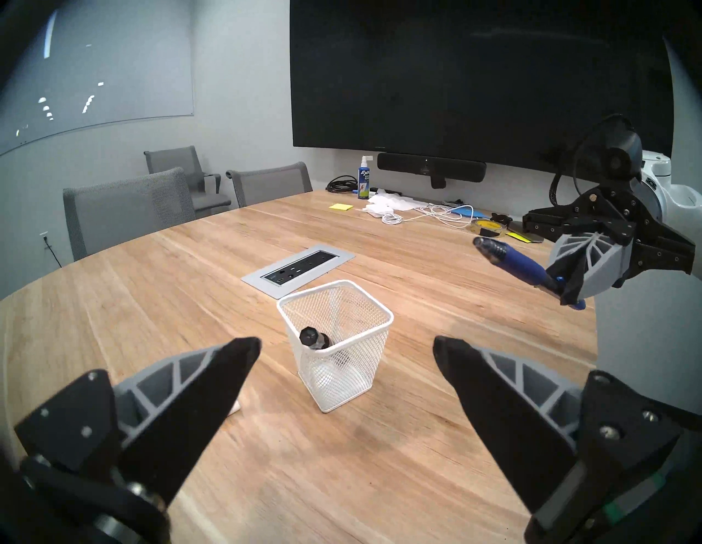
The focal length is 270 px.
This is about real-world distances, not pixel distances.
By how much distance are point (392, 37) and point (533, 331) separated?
116.8 centimetres

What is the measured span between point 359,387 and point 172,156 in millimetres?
2564

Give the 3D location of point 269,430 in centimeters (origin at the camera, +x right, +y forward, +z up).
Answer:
(-8.4, 26.4, -16.8)

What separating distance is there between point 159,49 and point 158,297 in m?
2.503

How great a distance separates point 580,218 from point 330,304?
0.260 meters

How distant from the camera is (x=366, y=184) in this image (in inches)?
47.17

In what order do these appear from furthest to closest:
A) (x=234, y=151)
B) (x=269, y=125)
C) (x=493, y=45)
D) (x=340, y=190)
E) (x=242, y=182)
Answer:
(x=234, y=151), (x=269, y=125), (x=340, y=190), (x=242, y=182), (x=493, y=45)

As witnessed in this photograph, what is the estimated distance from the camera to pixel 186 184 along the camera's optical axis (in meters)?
0.939

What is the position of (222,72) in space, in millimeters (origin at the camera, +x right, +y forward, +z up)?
(-936, 1732, 1460)

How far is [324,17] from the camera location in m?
1.052

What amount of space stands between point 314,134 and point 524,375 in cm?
148.3

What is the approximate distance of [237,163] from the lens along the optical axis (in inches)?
78.41

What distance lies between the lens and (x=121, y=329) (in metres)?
0.382

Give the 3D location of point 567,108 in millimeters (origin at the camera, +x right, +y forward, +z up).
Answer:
(702, 706, 522)

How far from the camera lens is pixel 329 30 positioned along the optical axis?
1069 millimetres

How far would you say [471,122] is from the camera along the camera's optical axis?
2.997 feet

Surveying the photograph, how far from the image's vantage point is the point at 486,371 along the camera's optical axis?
78mm

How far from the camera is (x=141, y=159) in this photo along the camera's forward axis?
1937 mm

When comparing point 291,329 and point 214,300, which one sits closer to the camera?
point 291,329

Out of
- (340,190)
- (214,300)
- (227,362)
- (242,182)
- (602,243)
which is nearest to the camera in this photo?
(227,362)

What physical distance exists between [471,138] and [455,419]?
988mm

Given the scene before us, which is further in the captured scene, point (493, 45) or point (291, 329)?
point (493, 45)

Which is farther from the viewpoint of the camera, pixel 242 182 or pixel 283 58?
pixel 283 58
